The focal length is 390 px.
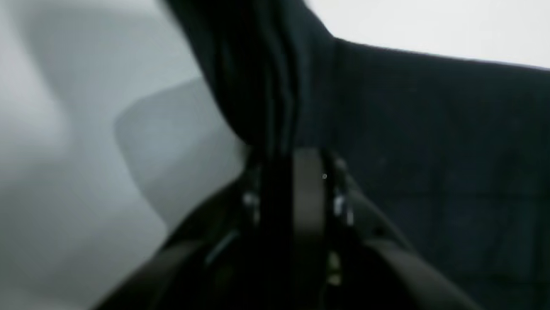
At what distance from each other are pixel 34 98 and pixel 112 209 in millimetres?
74

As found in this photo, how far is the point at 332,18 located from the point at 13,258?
8.06 inches

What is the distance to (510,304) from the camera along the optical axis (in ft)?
0.540

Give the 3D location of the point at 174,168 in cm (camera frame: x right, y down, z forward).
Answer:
(-5.1, 0.7, 19.7)

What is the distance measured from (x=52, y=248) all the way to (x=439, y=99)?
20.1 centimetres

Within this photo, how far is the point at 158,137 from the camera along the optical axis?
201 mm

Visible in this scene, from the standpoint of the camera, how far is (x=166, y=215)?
191 mm

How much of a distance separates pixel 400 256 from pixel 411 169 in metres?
0.108

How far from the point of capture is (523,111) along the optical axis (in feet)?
0.605

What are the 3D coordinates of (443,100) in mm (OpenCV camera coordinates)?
(81, -26, 184)

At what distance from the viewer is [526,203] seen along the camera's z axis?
0.174 meters

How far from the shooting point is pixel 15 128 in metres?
0.203

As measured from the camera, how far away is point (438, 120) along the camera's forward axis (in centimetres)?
18.2

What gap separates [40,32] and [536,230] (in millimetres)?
272

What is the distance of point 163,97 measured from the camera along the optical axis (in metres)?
0.207

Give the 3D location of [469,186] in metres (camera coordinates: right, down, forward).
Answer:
(0.090, 0.015, 0.174)

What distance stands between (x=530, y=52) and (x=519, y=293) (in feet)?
0.435

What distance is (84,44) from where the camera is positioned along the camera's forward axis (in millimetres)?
215
